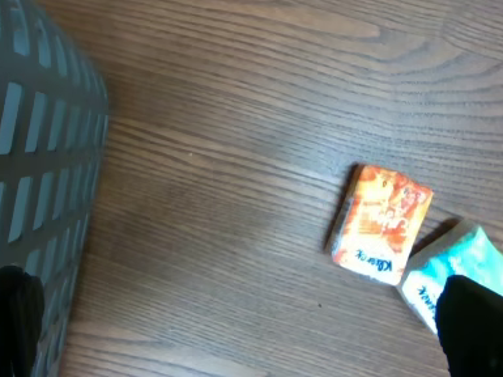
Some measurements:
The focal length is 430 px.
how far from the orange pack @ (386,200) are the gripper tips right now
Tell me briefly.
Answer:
About 23.7 cm.
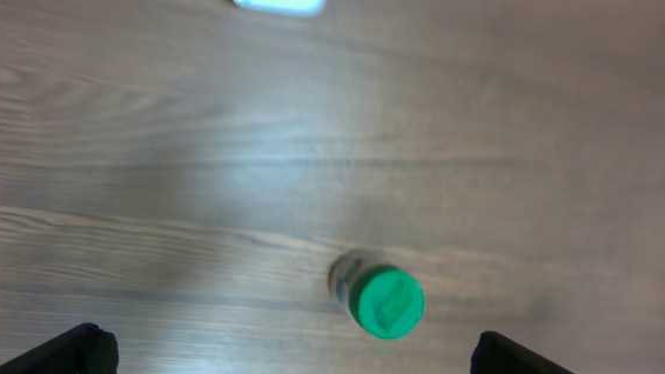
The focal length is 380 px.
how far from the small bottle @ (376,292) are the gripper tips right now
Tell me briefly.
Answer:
About 26.1 cm.
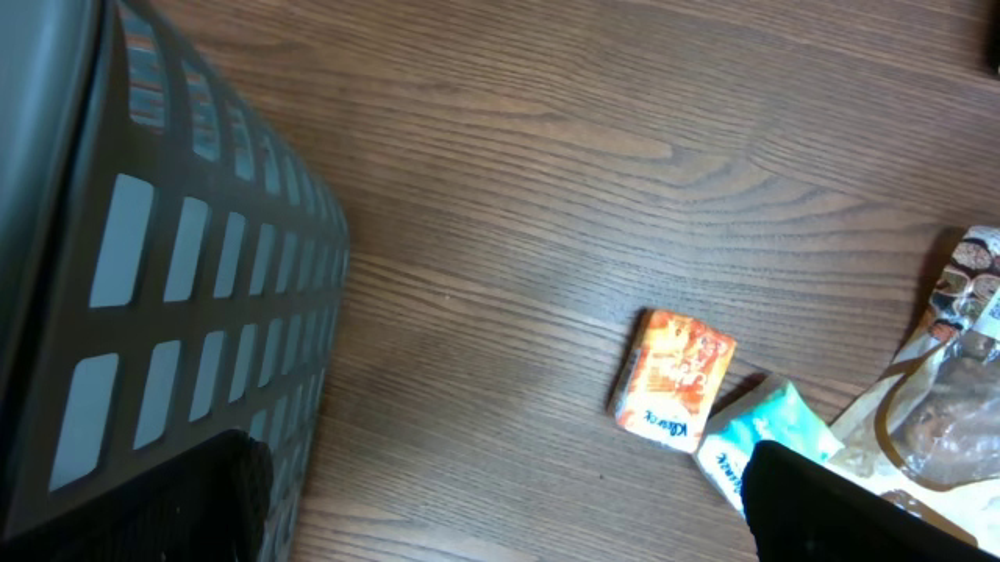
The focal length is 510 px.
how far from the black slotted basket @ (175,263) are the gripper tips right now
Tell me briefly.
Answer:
About 9.1 cm.
